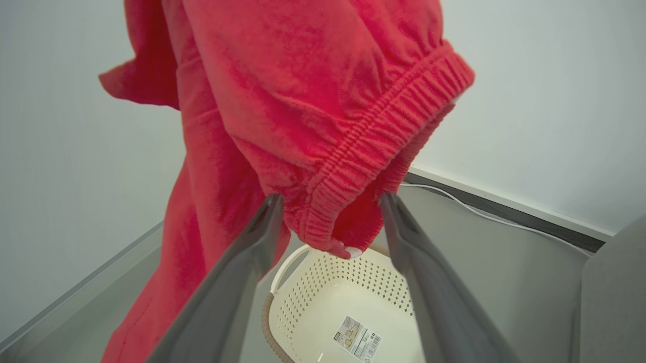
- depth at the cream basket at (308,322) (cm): 41.0
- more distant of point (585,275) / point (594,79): point (585,275)
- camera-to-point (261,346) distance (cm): 45.5
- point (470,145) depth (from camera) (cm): 56.2
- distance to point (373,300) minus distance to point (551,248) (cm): -7.2
